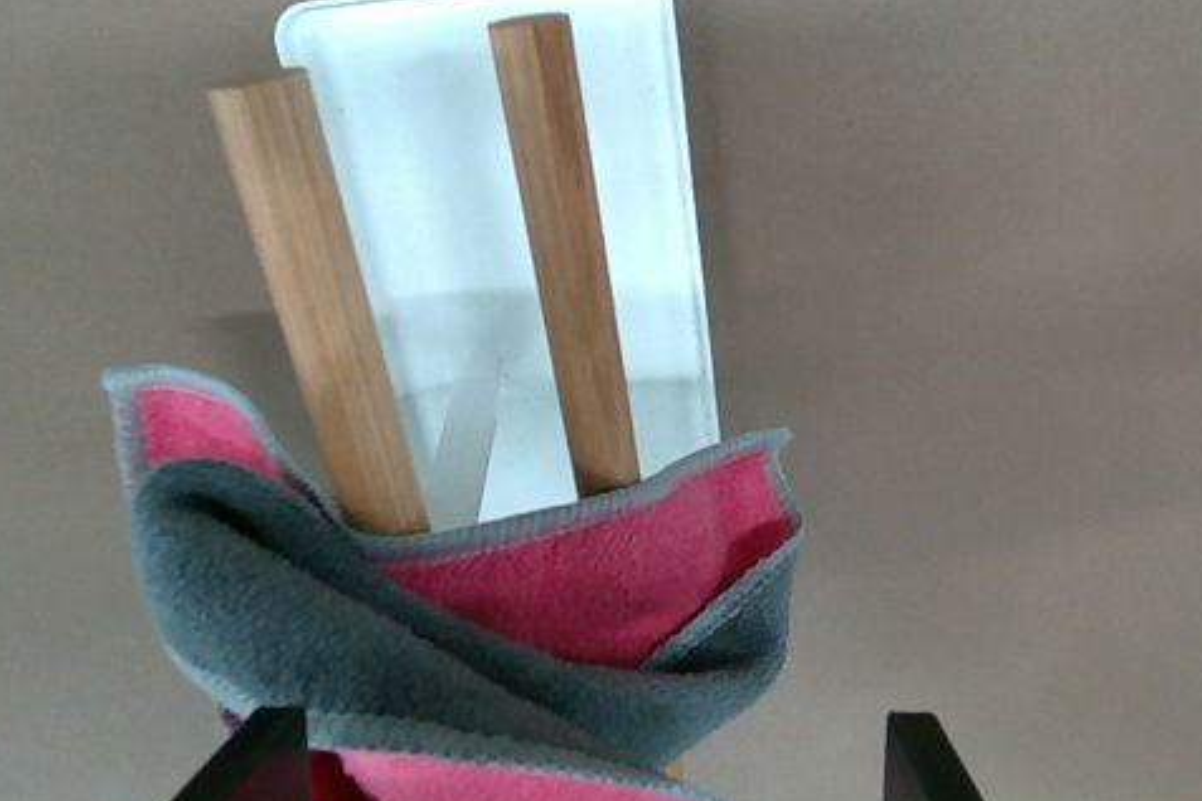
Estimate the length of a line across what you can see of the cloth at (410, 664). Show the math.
Real size ≈ 12.6 cm
Opposite edges: (170, 654), (772, 680)
Apparent size = √((772 − 170)² + (680 − 654)²) = 603 px
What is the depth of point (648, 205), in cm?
28.8
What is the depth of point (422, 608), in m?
0.182
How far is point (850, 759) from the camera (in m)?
0.402
